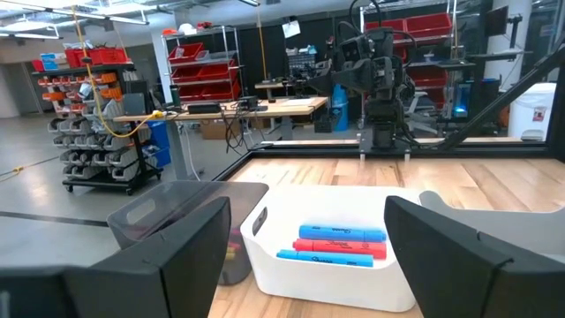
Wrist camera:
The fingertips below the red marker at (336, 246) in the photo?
No.

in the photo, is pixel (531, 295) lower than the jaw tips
Yes.

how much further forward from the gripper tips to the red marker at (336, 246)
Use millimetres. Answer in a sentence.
Measured along the approach axis, the fingertips are short of the red marker at (336, 246) by 212 mm.

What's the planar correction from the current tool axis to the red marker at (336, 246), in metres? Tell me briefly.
The gripper should go 0.06 m right and 0.17 m down.

